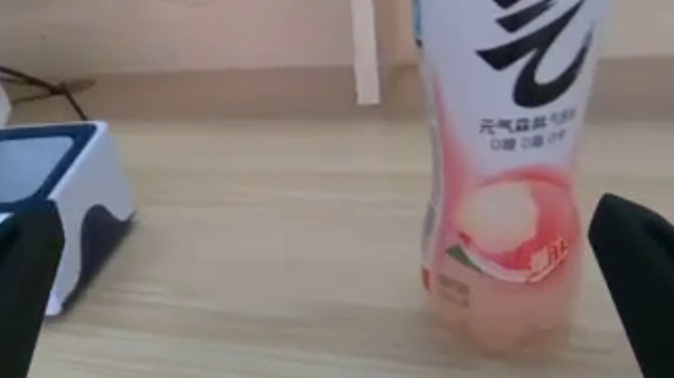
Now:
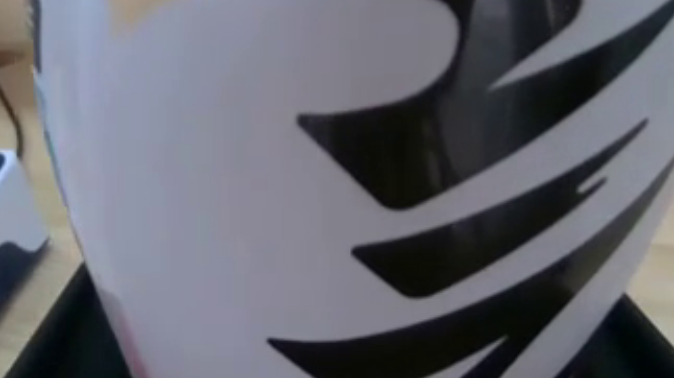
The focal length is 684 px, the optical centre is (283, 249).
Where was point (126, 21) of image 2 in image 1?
out of view
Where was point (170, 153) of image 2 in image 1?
out of view
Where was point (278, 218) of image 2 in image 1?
out of view
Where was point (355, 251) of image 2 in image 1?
out of view
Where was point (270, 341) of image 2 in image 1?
out of view
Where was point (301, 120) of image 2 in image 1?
out of view
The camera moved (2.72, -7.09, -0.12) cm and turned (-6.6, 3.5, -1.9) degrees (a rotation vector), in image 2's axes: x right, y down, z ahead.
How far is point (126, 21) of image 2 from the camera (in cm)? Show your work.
In image 1: out of view, so can't triangulate
Depth by eye ~ 5.5 cm
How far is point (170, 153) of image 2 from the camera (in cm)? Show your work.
In image 1: out of view, so can't triangulate
Depth by eye ~ 5.9 cm
